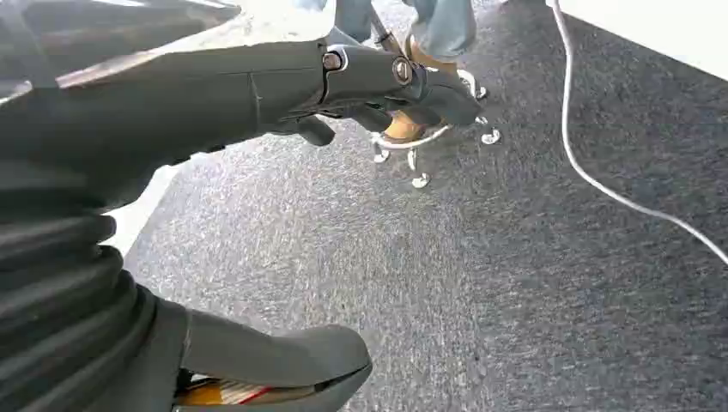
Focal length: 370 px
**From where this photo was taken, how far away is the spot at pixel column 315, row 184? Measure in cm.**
112.5 cm from the camera.

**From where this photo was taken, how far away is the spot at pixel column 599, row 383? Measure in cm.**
50.1 cm from the camera.

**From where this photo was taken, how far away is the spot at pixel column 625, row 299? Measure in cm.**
55.0 cm from the camera.

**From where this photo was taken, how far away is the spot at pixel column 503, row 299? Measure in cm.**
63.7 cm from the camera.

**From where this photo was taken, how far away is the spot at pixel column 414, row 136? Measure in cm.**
99.9 cm from the camera.

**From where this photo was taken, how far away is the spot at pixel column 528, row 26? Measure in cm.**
116.1 cm from the camera.

